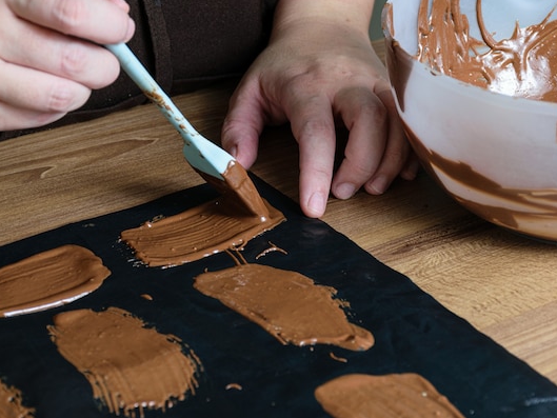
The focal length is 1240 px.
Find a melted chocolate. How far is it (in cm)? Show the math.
Location: (284, 304)
Edges: (200, 275), (373, 340)
Span in pixels = √((373 - 200)² + (340 - 275)²) = 185 px
Actual span ≈ 10.0 cm
Distance = focal length · actual span / span in pixels = 1240 · 10.0 / 185 = 67.0 cm
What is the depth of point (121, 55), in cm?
68.3
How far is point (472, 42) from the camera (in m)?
0.823
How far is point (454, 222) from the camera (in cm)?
74.5
